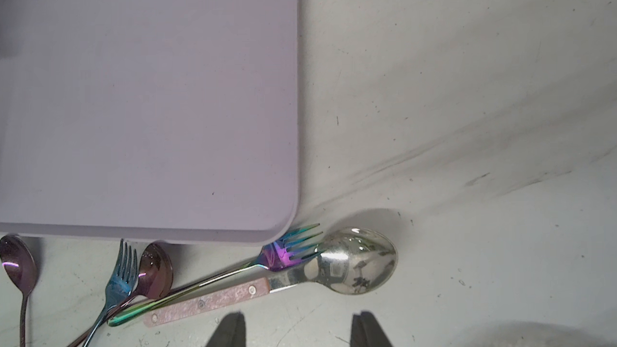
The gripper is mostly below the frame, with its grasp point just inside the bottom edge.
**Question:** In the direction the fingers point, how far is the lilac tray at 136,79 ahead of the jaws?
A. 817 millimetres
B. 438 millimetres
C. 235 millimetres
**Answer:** C

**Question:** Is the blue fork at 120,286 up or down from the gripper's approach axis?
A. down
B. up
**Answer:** A

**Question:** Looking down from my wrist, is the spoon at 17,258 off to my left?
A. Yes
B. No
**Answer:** A

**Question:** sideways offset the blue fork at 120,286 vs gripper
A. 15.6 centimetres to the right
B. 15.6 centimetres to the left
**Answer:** B

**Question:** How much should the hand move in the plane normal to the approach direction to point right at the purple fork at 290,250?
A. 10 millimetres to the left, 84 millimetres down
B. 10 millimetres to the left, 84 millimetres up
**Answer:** A

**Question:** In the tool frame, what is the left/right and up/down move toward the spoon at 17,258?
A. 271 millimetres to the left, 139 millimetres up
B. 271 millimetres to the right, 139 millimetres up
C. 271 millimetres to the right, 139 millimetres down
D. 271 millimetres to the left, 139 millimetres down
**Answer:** D

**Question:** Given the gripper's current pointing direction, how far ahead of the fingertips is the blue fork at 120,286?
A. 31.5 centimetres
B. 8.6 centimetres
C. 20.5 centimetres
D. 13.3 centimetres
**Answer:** D

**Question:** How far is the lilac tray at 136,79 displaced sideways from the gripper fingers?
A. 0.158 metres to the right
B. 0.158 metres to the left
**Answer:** B

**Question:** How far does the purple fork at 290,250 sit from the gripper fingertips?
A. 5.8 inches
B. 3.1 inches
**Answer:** A

